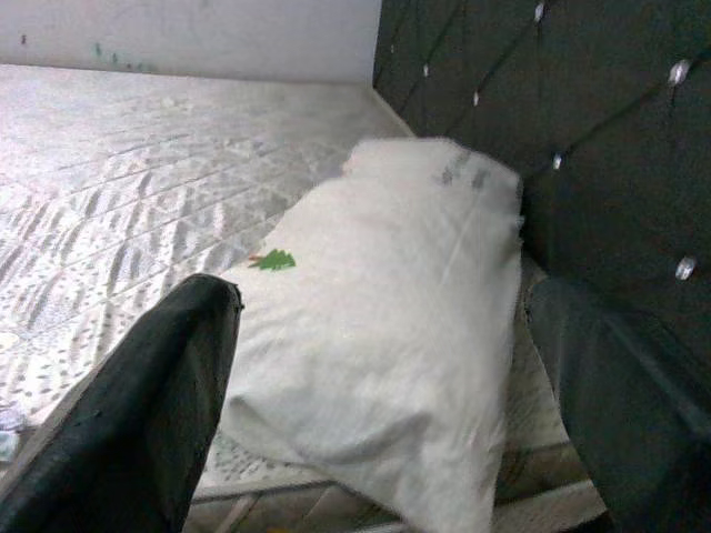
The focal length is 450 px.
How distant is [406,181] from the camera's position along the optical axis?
23.23 inches

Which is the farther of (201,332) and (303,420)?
(303,420)

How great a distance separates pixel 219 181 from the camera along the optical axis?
879 mm

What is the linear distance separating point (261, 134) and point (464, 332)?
0.837 m

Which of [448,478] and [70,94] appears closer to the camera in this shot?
[448,478]

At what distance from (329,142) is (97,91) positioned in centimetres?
64.8

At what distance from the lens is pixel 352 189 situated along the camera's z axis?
0.576m

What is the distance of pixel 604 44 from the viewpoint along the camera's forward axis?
0.604 meters

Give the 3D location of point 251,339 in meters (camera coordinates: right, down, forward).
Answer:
(-0.096, 0.073, 0.429)

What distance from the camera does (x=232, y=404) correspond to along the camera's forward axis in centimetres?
42.0

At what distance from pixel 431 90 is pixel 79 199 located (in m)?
0.800

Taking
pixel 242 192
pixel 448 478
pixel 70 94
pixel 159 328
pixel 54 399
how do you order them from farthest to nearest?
pixel 70 94 → pixel 242 192 → pixel 54 399 → pixel 448 478 → pixel 159 328

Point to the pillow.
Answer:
(378, 301)

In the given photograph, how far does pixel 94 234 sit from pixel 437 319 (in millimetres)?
558

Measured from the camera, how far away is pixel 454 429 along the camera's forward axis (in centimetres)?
37.3

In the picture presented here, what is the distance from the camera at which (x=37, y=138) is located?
93.5 centimetres

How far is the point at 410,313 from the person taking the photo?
422 millimetres

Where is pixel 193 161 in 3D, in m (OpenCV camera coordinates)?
(-0.330, -0.210, 0.936)
